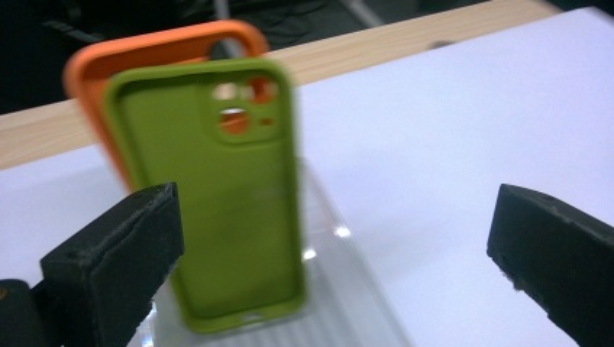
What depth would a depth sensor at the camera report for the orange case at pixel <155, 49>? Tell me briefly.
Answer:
Somewhere near 115 millimetres.
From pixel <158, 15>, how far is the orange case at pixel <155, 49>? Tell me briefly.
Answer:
Roughly 1299 millimetres in a straight line.
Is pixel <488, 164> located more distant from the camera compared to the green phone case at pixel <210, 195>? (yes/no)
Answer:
Yes
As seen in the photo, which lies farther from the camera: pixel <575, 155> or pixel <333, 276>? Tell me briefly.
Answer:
Pixel <575, 155> is further away.
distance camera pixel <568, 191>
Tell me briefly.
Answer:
266 millimetres or so.
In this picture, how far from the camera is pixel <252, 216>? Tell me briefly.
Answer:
157 millimetres or so.
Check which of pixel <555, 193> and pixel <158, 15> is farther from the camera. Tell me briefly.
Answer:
Pixel <158, 15> is further.
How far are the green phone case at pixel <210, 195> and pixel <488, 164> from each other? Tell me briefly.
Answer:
247 millimetres
